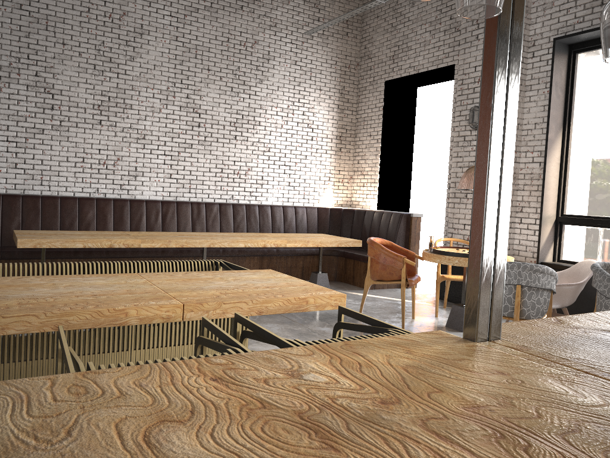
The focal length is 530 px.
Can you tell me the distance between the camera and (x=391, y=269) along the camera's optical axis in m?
5.54

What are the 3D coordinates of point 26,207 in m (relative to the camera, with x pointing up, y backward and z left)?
(0.14, -6.63, 3.49)

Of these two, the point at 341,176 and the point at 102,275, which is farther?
the point at 341,176

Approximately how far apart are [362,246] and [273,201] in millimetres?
1687

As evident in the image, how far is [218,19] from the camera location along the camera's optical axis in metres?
8.24

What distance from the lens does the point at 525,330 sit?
4.23 ft

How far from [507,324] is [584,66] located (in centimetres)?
608

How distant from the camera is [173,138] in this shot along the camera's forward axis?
8.01 meters

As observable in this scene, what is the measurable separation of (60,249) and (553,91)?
20.4 ft

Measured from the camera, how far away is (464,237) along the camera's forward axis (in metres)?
6.97

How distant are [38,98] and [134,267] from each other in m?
4.09

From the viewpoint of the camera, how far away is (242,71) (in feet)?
27.9

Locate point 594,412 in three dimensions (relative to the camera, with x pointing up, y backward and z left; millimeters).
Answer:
(-289, -785, -431)

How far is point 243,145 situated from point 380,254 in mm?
3885

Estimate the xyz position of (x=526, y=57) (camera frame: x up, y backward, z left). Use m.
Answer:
(2.01, -6.62, -2.78)

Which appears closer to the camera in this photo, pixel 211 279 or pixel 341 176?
pixel 211 279

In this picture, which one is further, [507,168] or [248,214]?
[248,214]

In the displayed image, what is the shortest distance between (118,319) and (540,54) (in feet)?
19.8

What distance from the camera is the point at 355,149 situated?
9711 millimetres

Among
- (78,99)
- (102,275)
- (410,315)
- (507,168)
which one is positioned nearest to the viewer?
(507,168)

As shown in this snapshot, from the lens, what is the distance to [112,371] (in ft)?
2.77

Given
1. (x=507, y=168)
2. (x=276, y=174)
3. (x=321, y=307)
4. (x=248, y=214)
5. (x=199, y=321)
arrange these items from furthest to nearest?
1. (x=276, y=174)
2. (x=248, y=214)
3. (x=199, y=321)
4. (x=321, y=307)
5. (x=507, y=168)

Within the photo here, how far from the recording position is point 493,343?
115 centimetres
